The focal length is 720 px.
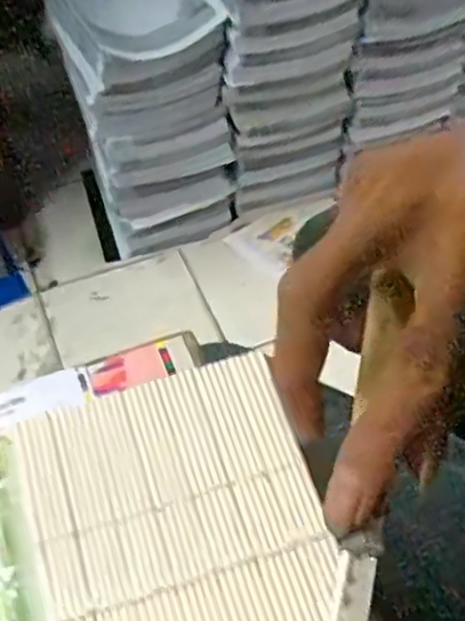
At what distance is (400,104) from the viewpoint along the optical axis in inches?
55.10

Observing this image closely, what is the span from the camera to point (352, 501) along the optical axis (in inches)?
7.63

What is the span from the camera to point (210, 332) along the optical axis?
5.037 ft

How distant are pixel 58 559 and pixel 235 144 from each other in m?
1.203

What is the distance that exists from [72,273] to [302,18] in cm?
67.6

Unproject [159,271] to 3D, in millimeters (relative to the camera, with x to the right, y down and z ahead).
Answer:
(-153, -82, 1488)

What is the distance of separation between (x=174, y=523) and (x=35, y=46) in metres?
1.201

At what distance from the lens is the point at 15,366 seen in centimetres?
134.8

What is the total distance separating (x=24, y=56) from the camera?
3.987 feet

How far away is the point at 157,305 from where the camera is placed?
58.75 inches

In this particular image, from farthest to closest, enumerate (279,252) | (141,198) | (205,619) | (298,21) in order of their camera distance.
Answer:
(279,252) > (141,198) > (298,21) > (205,619)

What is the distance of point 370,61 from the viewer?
128.5 centimetres

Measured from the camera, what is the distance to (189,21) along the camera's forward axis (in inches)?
45.46

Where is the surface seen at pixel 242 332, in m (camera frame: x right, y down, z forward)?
(0.021, 0.046, 1.553)

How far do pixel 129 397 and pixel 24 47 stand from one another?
111.7cm

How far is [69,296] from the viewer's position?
1424mm

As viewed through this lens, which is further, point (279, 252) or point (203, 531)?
point (279, 252)

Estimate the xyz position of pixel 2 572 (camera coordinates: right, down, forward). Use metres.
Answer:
(-0.117, 0.133, 0.367)

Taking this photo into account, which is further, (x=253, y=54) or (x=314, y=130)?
(x=314, y=130)

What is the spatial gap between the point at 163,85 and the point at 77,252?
0.479m

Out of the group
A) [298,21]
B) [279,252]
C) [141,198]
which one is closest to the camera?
[298,21]

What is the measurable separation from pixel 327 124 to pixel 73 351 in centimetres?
66.8

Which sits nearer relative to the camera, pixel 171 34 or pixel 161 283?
pixel 171 34
